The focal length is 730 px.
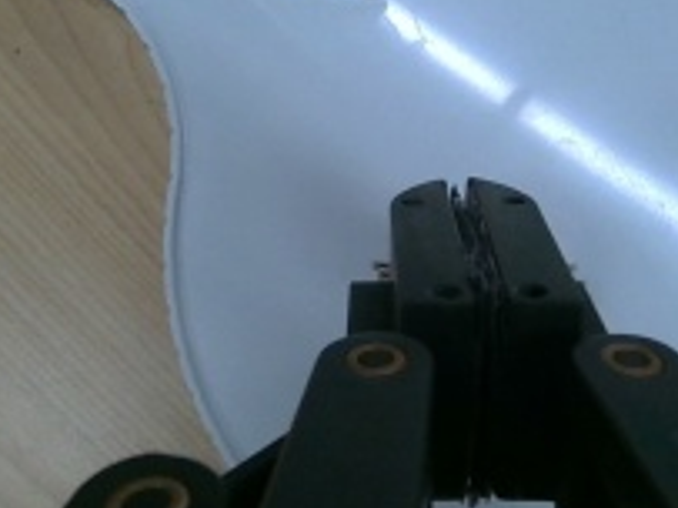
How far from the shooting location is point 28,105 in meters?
0.190

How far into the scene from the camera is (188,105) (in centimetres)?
16.8

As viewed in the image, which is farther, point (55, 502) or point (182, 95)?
point (55, 502)

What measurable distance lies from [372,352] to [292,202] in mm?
93

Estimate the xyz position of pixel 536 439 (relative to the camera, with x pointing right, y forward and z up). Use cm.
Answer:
(2.2, 8.1, -2.1)

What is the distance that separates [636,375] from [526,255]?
24 mm

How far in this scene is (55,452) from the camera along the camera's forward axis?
0.192 m

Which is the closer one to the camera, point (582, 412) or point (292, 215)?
point (582, 412)

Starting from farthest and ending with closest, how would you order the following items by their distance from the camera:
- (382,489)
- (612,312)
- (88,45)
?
(88,45), (612,312), (382,489)

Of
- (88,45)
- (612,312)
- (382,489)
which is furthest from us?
(88,45)

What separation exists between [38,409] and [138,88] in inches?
3.34

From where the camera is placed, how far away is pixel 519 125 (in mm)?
155

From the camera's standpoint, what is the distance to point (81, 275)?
0.620ft

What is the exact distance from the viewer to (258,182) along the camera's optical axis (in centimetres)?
16.6

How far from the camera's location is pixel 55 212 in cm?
19.0

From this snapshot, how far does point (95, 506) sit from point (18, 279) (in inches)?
5.92

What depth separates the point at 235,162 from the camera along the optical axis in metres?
0.166

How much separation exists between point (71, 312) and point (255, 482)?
137 mm

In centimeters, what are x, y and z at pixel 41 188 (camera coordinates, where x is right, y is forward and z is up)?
(-7.5, 19.0, 1.7)

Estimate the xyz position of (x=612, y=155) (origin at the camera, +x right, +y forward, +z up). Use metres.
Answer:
(0.059, 0.151, 0.021)

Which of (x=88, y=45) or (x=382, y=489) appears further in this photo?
(x=88, y=45)

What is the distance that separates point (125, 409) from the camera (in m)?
0.188

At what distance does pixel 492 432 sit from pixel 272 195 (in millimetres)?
96
